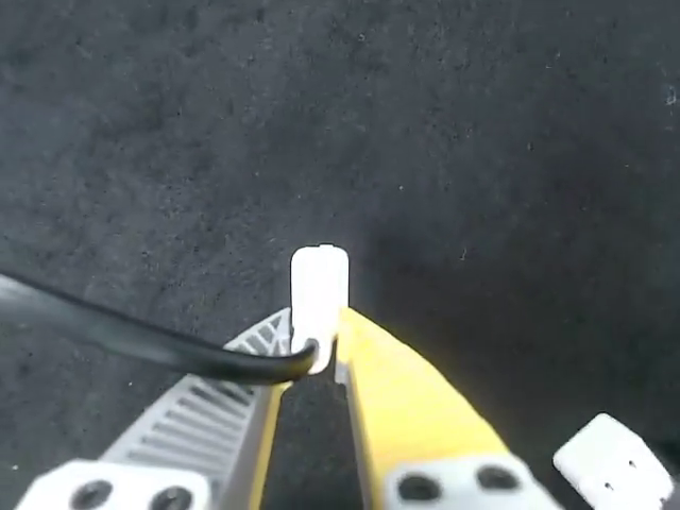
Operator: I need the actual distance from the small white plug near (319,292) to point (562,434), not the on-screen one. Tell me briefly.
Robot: About 5.2 in.
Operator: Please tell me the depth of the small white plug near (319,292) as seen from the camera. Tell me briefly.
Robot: Close to 4.8 in.
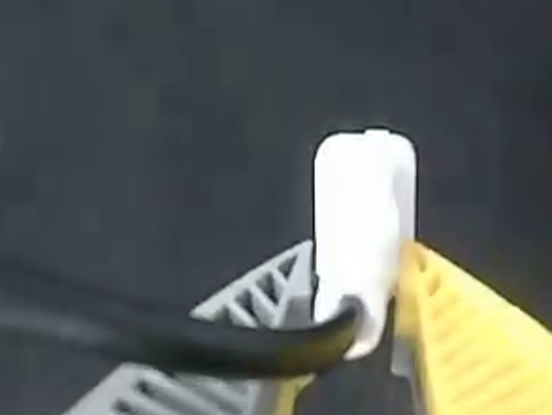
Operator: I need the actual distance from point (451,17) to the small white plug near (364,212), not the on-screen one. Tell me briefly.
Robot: About 6.0 in.
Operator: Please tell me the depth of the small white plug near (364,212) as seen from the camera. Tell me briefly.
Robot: Close to 4.7 in.
